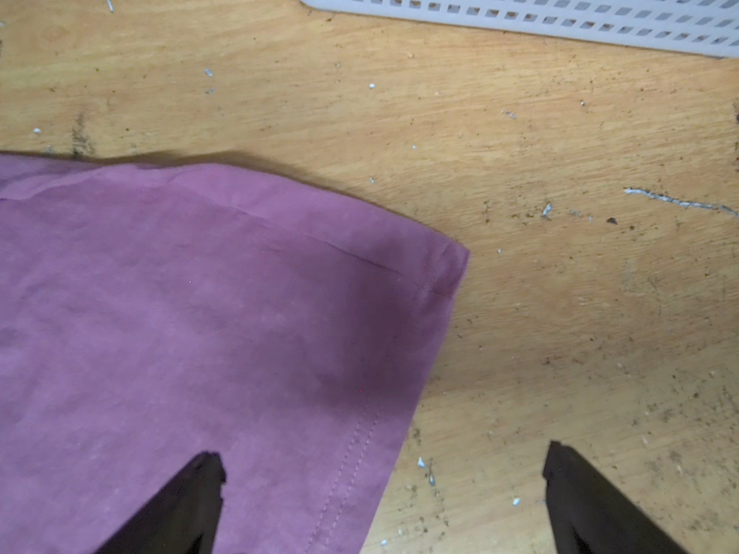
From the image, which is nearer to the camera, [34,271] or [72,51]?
[34,271]

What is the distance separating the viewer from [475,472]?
0.173m

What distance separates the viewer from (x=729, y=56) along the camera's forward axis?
213 mm

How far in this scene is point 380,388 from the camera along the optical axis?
0.177 meters

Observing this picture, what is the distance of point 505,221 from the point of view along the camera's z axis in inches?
7.74

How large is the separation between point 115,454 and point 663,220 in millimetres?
289

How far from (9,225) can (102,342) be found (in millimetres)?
76

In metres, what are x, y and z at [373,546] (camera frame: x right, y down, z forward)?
(0.002, 0.107, 0.166)

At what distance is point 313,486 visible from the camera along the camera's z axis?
0.551 ft

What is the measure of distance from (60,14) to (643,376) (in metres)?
0.365

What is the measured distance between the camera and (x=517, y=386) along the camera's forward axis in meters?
0.181

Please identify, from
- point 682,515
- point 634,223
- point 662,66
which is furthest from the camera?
point 662,66

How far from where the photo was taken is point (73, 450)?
0.546 ft

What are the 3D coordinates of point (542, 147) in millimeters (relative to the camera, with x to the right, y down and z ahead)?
(97, -68, 206)

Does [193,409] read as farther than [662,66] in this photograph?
No

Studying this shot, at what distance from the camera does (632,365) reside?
0.604 feet

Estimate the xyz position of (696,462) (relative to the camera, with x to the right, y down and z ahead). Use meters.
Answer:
(0.151, 0.080, 0.176)

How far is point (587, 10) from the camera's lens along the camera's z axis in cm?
18.7

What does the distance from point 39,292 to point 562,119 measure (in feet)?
0.933

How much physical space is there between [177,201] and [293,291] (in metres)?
0.075

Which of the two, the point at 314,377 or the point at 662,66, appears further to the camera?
the point at 662,66

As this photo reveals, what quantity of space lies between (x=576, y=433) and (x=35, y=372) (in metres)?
0.249

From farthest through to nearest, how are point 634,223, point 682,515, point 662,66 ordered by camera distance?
point 662,66, point 634,223, point 682,515
